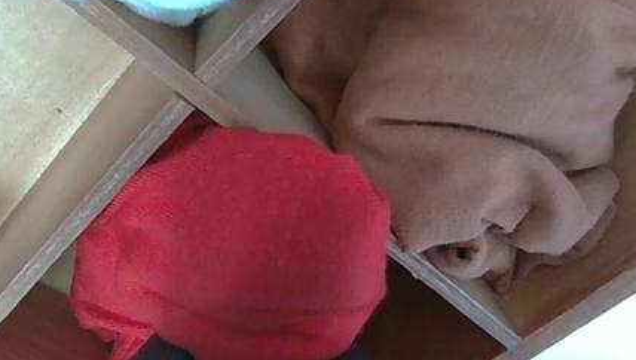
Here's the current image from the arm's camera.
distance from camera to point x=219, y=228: 10.2cm.
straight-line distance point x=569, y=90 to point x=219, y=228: 6.1cm.
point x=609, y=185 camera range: 13.3cm.
